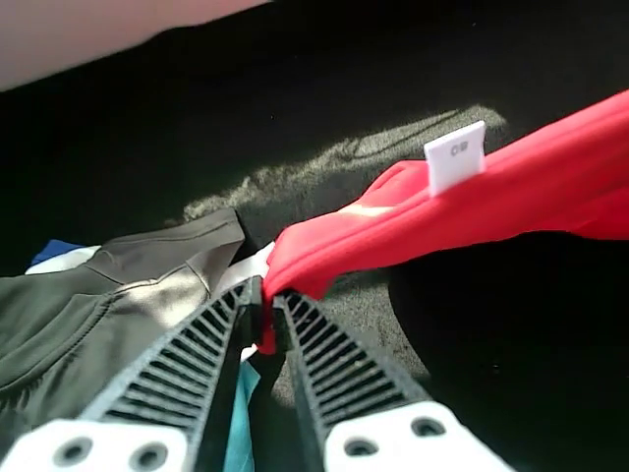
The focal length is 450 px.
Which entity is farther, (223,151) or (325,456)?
(223,151)

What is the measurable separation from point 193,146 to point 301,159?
0.112 metres

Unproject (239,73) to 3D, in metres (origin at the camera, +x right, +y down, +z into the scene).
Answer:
(-0.066, -0.162, 0.462)

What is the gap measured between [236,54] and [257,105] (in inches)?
2.73

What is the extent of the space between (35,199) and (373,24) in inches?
15.09

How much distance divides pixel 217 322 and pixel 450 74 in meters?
0.387

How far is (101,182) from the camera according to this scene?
44.4cm

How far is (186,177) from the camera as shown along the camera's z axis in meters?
0.429

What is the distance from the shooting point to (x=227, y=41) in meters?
0.474

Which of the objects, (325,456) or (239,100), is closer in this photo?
(325,456)

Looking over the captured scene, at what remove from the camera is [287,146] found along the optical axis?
1.388 ft

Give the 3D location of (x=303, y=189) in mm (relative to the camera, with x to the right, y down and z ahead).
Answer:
(0, -37, 403)

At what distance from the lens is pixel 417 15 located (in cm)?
44.8

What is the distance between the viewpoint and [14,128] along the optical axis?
487 mm

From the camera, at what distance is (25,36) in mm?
391

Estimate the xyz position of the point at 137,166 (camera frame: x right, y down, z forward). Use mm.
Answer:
(-165, -63, 444)

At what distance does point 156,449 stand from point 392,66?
0.425 metres

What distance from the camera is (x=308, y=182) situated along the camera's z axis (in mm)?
404

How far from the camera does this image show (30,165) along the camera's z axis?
467mm

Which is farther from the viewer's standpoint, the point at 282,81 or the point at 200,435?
the point at 282,81

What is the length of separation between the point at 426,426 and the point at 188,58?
0.477 meters
